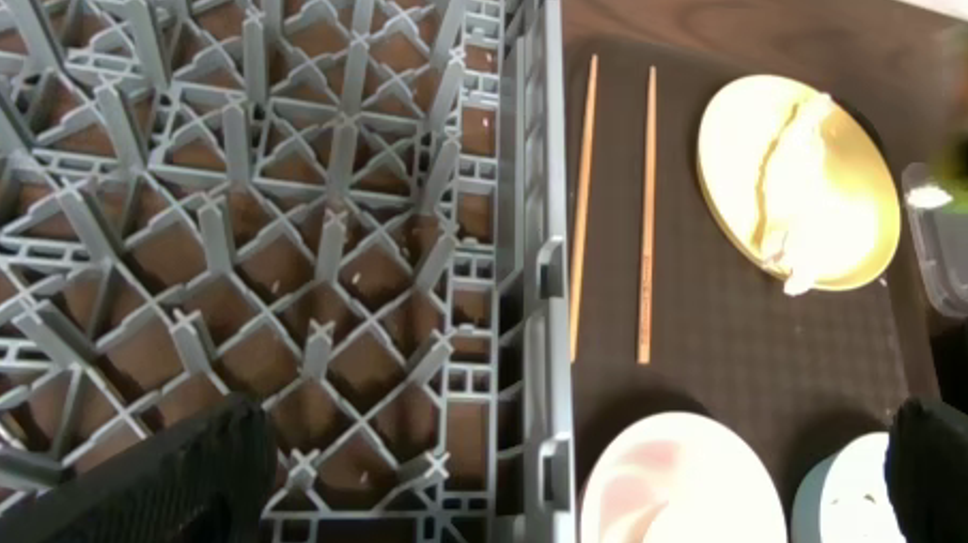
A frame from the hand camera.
Figure out whether the wooden chopstick located at (588, 133) lies left or right of the hand.
Right

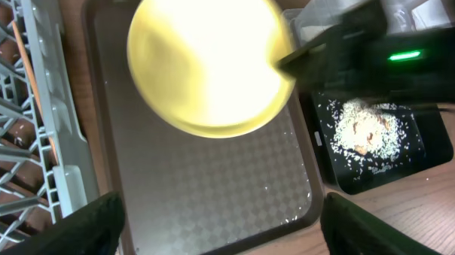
Figure out whether the wooden chopstick lies left or right of the hand.
Left

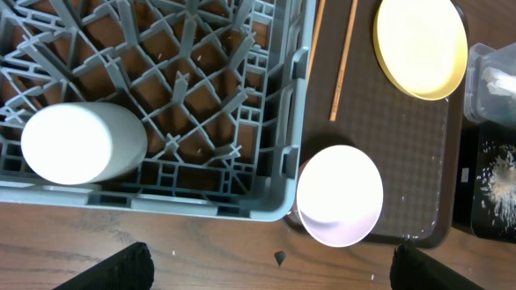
Figure out whether the wooden chopstick located at (337, 93) lies left or right of the hand.
Right

